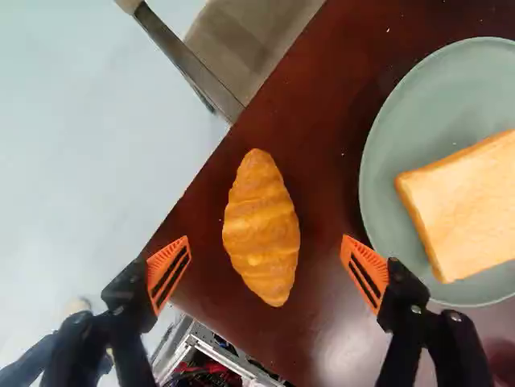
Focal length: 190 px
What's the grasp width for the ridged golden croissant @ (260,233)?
6.6 cm
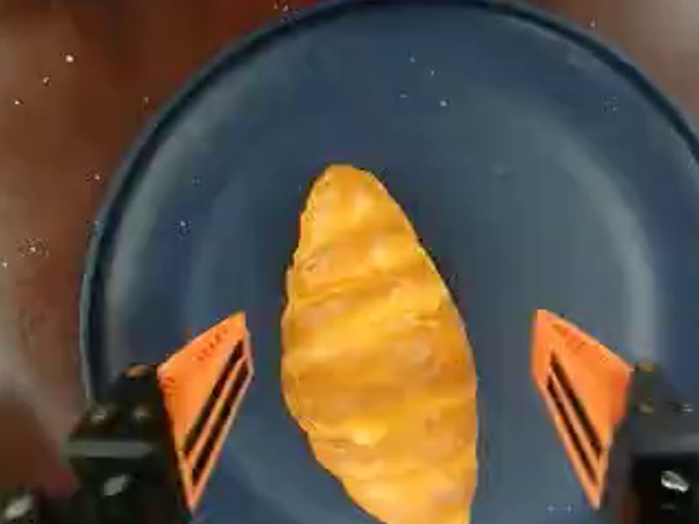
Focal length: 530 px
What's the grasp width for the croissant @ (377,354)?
6.5 cm
